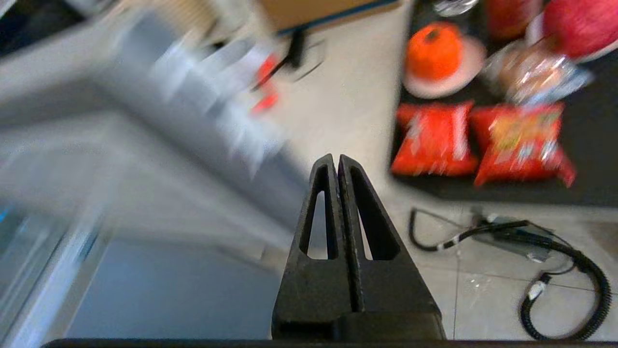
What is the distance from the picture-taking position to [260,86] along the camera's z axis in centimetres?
67.0

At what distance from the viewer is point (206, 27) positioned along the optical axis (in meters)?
0.807

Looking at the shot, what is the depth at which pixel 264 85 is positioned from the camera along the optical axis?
671 millimetres

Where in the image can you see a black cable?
(557, 245)

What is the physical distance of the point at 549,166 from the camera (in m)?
0.335

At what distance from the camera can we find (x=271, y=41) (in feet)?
2.355
